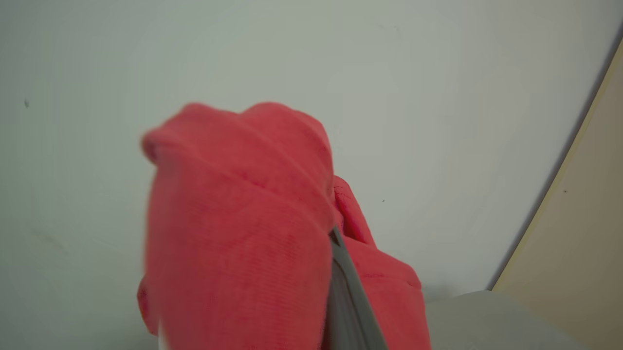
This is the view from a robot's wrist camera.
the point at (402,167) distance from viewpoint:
44 cm
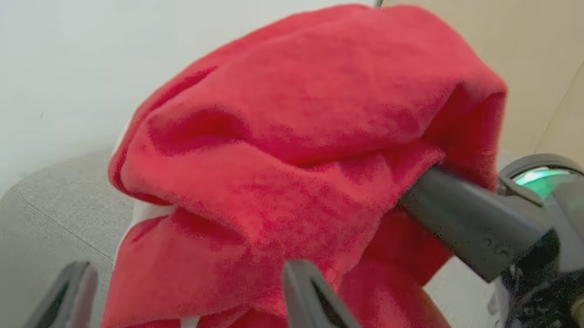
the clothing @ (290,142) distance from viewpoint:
13 cm
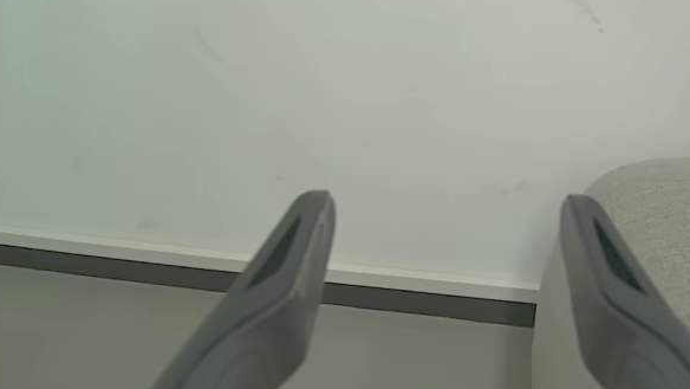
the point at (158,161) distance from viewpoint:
81 cm
